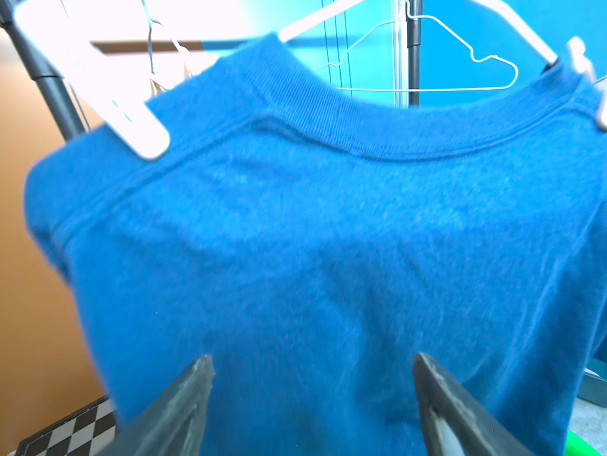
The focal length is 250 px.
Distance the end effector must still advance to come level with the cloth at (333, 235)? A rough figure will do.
5 centimeters
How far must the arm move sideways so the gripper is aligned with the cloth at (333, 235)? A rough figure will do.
Right 1 centimeter
